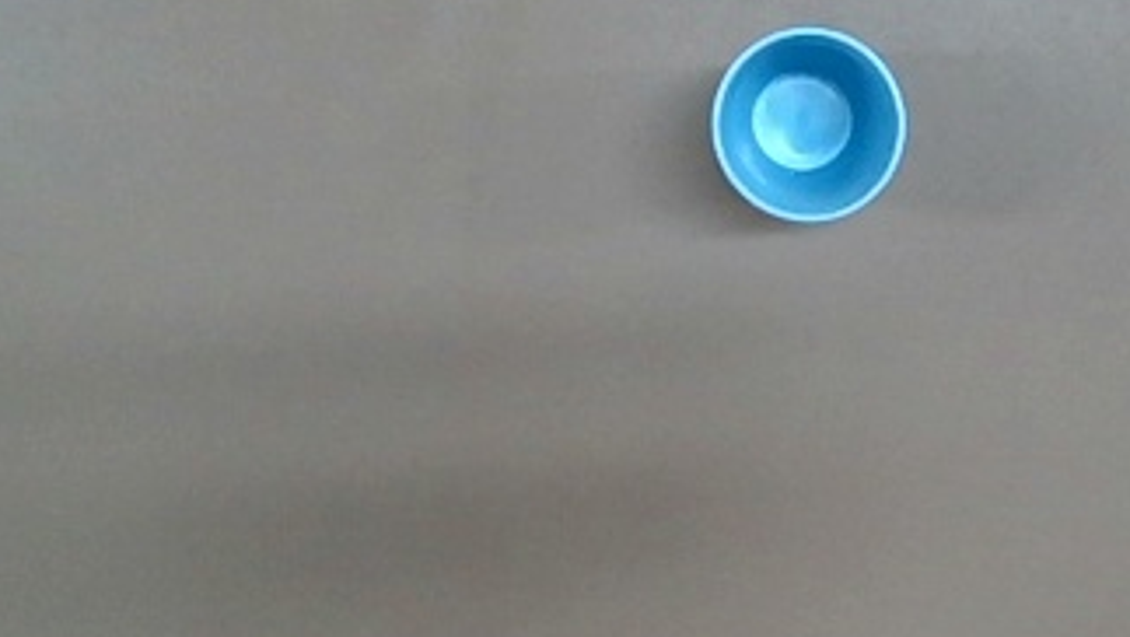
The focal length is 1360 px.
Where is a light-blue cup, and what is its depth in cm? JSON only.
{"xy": [809, 113], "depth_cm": 64.2}
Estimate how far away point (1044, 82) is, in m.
0.65
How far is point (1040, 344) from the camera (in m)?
0.66
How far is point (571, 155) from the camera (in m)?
0.66
